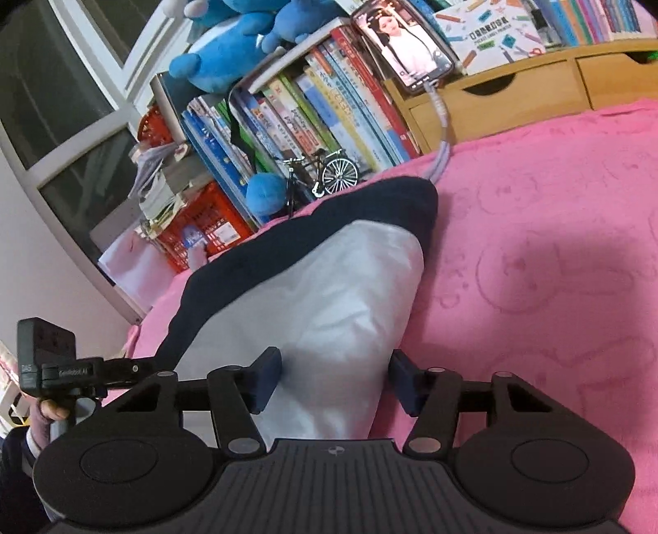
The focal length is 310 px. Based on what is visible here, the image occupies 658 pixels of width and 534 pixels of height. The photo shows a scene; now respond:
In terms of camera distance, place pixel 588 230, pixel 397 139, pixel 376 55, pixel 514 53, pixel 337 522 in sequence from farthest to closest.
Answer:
pixel 397 139 → pixel 376 55 → pixel 514 53 → pixel 588 230 → pixel 337 522

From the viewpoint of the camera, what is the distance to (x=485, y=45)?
24.7cm

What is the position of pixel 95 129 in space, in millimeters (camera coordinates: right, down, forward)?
(-711, -459, 614)

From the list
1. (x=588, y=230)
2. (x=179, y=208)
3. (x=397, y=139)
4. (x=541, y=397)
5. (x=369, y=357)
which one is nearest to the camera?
(x=541, y=397)

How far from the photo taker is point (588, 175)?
0.18m

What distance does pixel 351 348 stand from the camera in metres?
0.13

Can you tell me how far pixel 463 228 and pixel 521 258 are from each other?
0.217 ft

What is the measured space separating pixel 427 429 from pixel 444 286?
5.75 inches

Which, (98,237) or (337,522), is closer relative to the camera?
(337,522)

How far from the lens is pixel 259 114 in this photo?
45.2 centimetres

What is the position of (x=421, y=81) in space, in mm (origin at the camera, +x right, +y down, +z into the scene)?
(107, -254, 315)

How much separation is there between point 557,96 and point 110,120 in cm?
106.9

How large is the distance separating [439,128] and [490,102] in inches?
3.03

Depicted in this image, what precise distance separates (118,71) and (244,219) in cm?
69.9

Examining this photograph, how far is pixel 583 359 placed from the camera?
0.342ft

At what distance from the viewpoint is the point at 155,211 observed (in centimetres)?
58.3

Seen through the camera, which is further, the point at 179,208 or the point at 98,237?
the point at 98,237

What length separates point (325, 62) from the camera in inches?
14.23

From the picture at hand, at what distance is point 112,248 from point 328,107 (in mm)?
642

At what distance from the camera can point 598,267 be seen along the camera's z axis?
128mm

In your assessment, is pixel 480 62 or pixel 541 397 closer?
pixel 541 397

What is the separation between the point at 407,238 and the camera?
18.0cm

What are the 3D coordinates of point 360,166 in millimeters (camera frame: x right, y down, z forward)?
(39, -192, 476)
